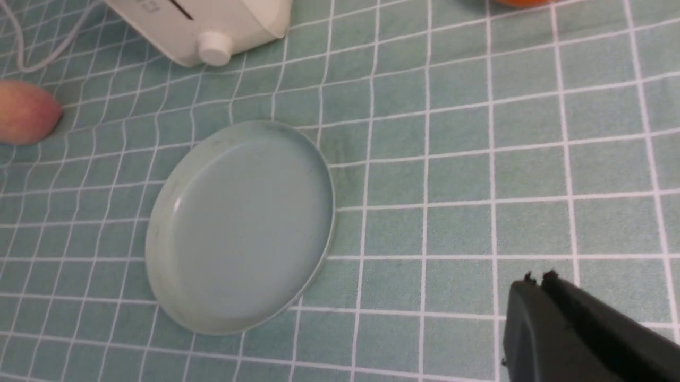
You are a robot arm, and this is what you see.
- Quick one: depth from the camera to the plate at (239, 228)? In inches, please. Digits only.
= 16.5
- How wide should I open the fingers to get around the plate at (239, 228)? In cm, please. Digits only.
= 18.7
